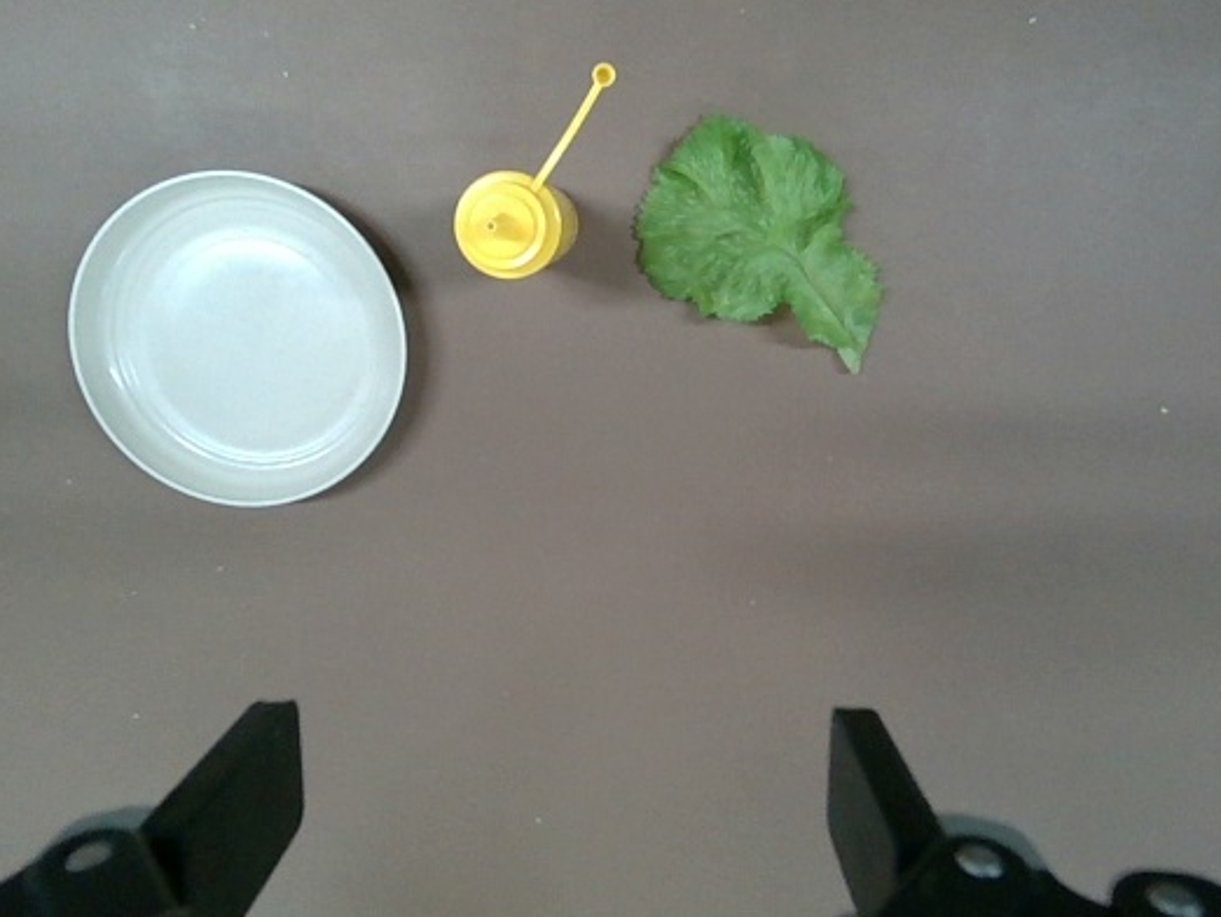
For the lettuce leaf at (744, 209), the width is 14.4 centimeters.
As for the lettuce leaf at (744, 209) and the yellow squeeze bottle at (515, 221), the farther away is the lettuce leaf.
